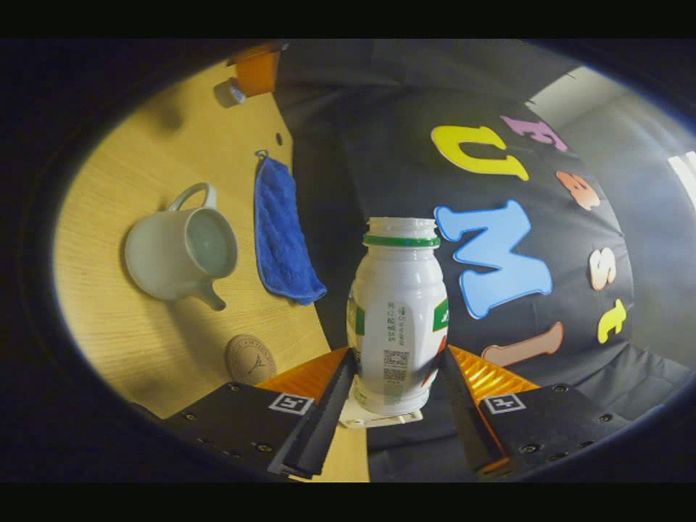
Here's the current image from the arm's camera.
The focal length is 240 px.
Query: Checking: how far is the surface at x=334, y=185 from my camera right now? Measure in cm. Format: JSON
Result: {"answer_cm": 70.4}
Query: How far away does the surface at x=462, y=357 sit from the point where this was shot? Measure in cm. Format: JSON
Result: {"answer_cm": 11.1}
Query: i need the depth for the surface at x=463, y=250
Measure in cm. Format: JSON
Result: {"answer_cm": 55.9}
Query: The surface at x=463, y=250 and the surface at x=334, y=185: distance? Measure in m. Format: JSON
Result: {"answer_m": 0.432}
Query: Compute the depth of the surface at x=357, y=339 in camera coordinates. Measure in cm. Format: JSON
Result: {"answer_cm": 12.0}
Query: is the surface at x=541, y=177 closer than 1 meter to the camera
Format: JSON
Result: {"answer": true}
